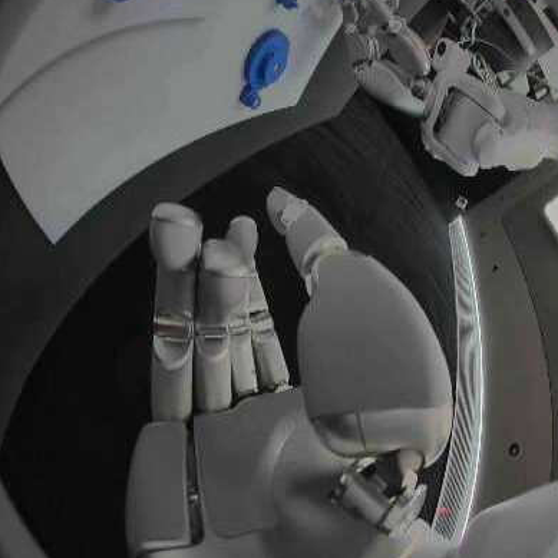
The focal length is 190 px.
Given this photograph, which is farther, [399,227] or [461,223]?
[461,223]

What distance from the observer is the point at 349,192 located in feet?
3.476

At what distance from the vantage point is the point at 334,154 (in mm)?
1104

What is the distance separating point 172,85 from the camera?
116 millimetres

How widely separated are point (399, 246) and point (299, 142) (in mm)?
880

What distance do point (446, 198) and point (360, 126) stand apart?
1844 millimetres

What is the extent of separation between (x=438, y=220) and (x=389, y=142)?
103.1 centimetres

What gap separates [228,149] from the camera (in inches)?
10.93

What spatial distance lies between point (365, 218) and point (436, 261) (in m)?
1.144

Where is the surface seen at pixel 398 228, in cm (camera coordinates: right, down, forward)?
(87.7, -30.0, 125.0)

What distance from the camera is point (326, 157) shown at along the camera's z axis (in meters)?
1.051

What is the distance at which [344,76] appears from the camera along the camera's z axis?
37.7 centimetres

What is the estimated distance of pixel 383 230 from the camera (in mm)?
1144

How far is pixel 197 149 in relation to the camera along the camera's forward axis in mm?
217

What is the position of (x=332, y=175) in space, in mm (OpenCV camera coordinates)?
(299, -475, 1024)

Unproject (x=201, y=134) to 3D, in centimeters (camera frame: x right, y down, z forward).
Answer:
(-9.2, -13.4, 19.3)

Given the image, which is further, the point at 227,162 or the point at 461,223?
the point at 461,223

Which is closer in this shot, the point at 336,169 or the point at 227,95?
the point at 227,95

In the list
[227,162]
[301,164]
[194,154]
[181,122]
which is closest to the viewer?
[181,122]

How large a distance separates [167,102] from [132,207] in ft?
0.353

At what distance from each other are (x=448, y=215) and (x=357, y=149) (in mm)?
2132

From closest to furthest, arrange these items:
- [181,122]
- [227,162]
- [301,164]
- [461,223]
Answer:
[181,122] < [227,162] < [301,164] < [461,223]

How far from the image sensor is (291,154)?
3.004 feet
